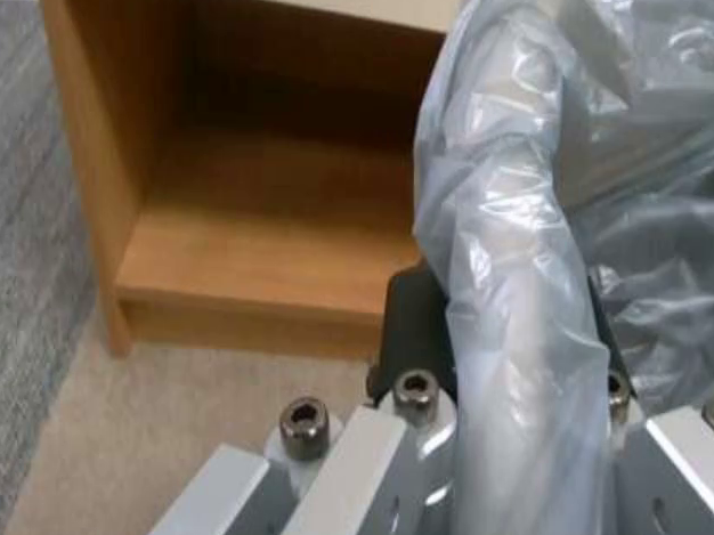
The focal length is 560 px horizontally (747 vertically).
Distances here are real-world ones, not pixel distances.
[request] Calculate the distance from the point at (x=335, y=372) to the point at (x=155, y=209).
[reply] 20.1 cm
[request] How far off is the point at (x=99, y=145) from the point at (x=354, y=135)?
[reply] 28.5 cm
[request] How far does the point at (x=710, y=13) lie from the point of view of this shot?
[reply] 13.0 cm
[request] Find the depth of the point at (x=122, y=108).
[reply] 47.0 cm
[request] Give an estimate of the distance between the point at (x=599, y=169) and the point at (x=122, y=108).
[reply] 41.9 cm
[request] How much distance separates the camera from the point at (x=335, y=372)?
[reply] 54.2 cm
